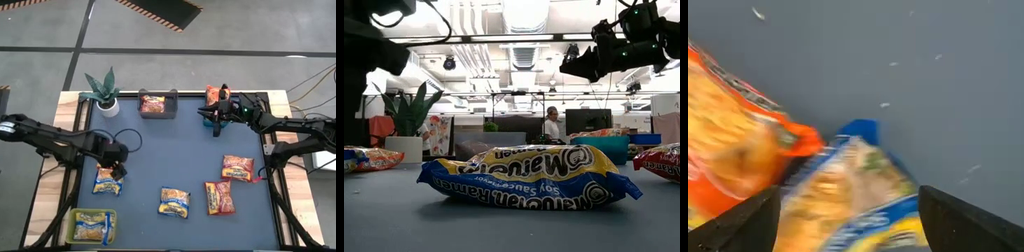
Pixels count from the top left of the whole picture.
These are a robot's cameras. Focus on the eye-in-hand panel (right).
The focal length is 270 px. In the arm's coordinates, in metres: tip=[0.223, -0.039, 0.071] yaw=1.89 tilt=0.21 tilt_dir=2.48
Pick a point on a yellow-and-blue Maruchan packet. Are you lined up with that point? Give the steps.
Yellow-and-blue Maruchan packet: pixel (848, 189)
Where the gripper would land: (833, 171)
Gap right in the picture ≈ 0.008 m
Gap up in the picture ≈ -0.011 m
Picture right, in the arm's axes = (cos(yaw), sin(yaw)) = (cos(1.89), sin(1.89)) = (-0.314, 0.949)
Picture up, in the arm's axes = (-sin(yaw), cos(yaw)) = (-0.949, -0.314)
Move = gap right × picture right + gap up × picture up = 0.008 × (-0.314, 0.949) + (-0.011) × (-0.949, -0.314) = (0.008, 0.011) m
Target = tip + move = (0.223, -0.039) + (0.008, 0.011) = (0.231, -0.028) m
Distance to move = √(0.008² + 0.011²) = 0.014 m
Lined up (within 0.02 m)? 0.014 < 0.02, so yes
